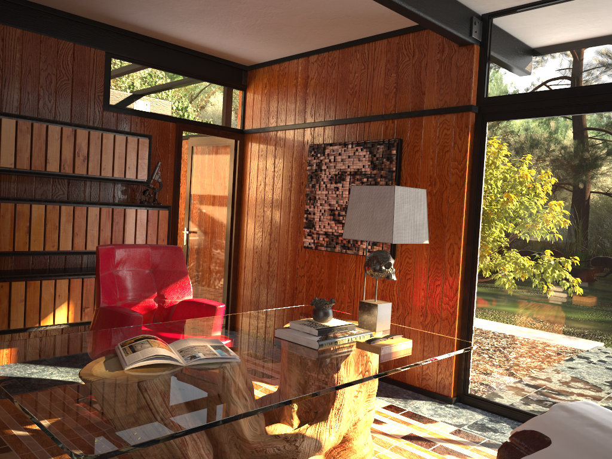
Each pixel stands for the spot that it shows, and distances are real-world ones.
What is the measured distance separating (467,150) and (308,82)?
64.7 inches

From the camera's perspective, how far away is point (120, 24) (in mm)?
4098

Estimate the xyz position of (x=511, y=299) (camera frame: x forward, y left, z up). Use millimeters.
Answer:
(3329, -1293, -441)

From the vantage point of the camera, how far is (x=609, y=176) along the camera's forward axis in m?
2.95

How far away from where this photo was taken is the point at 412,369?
3741 mm

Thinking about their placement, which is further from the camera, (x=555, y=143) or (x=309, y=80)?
(x=309, y=80)

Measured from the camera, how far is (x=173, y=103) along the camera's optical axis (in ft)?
15.1

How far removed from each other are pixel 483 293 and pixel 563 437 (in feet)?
5.46

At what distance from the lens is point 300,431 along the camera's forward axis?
2.36m

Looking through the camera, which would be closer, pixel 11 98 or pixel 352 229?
pixel 352 229

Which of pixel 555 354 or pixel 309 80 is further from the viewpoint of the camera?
pixel 309 80

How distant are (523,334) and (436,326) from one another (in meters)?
0.57

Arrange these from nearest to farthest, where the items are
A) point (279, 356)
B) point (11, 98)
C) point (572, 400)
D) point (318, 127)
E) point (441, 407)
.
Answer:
1. point (279, 356)
2. point (572, 400)
3. point (441, 407)
4. point (11, 98)
5. point (318, 127)

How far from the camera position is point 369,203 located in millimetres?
2605

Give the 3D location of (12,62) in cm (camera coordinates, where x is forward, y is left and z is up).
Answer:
(367, 203, 116)

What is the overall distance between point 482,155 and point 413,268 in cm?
90

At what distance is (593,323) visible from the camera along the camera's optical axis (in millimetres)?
2993

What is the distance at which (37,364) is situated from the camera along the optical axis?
6.05ft

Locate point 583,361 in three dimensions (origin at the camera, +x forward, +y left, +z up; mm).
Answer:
(3028, -1586, -753)

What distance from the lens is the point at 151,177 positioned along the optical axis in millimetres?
4252

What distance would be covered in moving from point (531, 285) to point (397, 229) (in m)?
1.24

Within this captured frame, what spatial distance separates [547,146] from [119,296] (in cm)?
271

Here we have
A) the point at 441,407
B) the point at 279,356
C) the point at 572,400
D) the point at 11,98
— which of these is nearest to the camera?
the point at 279,356
